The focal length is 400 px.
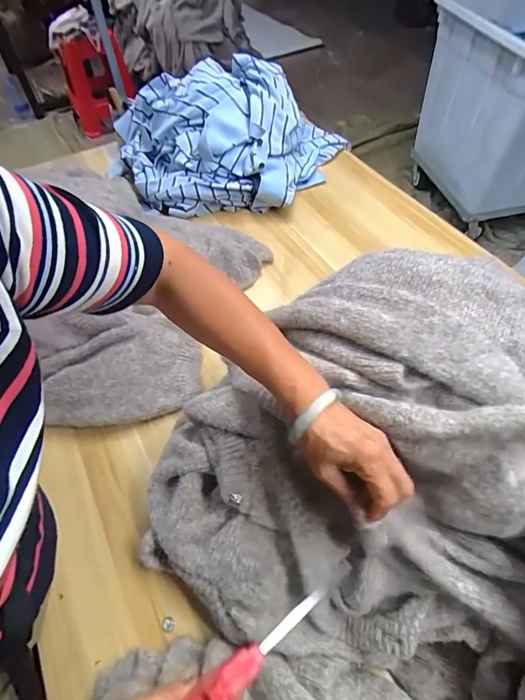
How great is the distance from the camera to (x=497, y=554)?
0.388 metres

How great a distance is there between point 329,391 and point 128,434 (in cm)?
38.3

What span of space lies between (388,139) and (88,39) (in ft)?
6.002

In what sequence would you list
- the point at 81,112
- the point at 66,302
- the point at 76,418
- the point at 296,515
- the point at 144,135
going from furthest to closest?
the point at 81,112 → the point at 144,135 → the point at 76,418 → the point at 296,515 → the point at 66,302

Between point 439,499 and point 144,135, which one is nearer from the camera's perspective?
point 439,499

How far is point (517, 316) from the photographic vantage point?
1.443ft

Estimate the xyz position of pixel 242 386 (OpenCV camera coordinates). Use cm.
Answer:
(-2.4, 4.6, 49.9)

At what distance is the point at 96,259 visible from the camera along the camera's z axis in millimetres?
314

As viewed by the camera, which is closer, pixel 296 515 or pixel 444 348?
pixel 444 348

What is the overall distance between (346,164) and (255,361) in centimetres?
84.6

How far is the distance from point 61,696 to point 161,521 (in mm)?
208

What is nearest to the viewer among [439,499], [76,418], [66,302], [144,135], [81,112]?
[66,302]

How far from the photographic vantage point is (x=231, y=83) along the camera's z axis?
897 mm

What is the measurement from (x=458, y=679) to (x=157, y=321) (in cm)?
62.9

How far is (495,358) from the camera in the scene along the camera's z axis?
404 millimetres

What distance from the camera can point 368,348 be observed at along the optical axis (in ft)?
1.386

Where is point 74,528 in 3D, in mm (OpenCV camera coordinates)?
(-270, 256, 574)

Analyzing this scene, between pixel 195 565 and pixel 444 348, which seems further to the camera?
pixel 195 565

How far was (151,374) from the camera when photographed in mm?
675

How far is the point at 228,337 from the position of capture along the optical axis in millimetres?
390

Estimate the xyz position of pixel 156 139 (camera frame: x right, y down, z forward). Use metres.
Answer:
(-0.248, -0.496, 0.933)

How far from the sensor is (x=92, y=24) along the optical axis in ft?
7.123

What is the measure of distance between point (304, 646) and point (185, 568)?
0.517 feet
